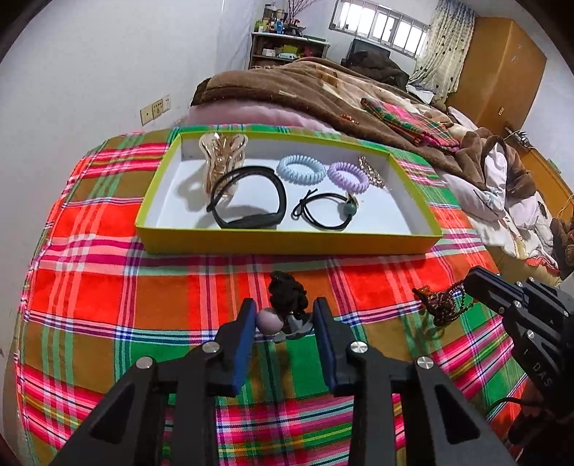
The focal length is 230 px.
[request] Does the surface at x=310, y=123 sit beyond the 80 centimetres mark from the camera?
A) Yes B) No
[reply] B) No
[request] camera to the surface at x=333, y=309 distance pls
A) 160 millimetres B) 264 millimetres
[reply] A) 160 millimetres
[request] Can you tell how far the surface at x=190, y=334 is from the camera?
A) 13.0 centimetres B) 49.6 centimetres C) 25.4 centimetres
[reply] A) 13.0 centimetres
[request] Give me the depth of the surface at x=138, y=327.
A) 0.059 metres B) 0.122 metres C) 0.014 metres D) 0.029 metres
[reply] B) 0.122 metres
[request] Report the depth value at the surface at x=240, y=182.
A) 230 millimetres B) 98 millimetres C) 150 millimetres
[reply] A) 230 millimetres
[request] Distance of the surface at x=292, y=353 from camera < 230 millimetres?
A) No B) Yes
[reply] B) Yes
